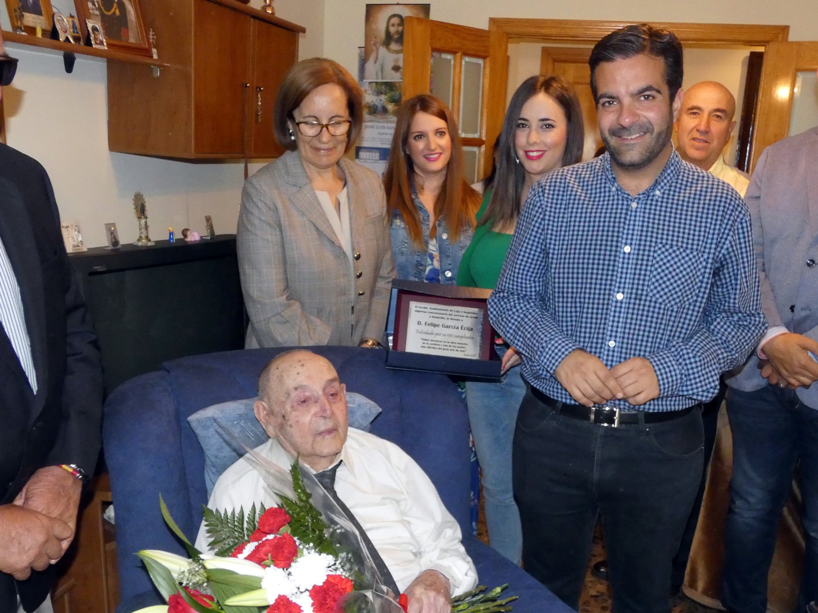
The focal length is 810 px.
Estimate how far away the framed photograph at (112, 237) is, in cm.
238.3
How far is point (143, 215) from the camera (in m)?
2.485
